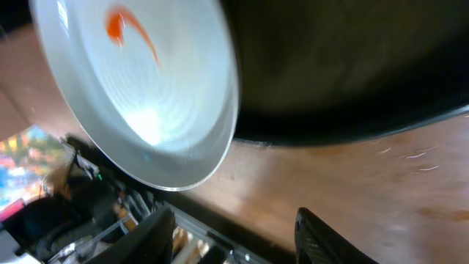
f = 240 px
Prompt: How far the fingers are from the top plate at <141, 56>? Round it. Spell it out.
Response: Sixteen centimetres.

